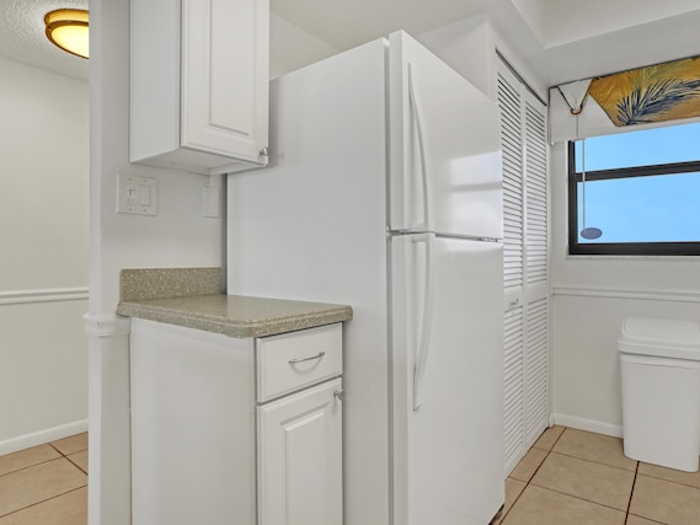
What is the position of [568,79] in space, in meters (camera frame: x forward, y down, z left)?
(2.68, -1.13, -1.35)

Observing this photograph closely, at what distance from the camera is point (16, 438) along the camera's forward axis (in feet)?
8.76

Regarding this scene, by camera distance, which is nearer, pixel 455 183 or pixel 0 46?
pixel 455 183

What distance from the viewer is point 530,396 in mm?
2544

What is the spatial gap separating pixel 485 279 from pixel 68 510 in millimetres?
2107

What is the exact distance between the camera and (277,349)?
1.17 meters

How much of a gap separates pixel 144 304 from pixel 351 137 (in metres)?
0.87

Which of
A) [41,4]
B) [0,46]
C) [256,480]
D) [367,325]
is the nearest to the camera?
[256,480]

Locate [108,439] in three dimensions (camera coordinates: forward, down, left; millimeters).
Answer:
(1541, 606, 824)

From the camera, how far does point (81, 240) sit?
9.73 feet

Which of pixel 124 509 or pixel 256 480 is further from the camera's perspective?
pixel 124 509

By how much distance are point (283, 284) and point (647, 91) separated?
233 centimetres

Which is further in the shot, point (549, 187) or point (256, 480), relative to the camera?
point (549, 187)

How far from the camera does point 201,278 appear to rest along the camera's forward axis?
1765 millimetres

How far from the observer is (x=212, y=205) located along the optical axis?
5.93 feet

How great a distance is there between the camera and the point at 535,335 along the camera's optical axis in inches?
104

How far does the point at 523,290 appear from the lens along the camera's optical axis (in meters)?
2.40

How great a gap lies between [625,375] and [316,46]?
2470 millimetres

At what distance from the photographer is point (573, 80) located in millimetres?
2692

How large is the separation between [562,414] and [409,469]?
209 cm

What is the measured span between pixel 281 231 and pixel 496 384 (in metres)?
1.10

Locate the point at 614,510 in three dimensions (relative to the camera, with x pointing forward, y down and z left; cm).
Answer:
(194, 111, -118)

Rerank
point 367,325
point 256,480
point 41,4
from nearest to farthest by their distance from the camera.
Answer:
point 256,480
point 367,325
point 41,4
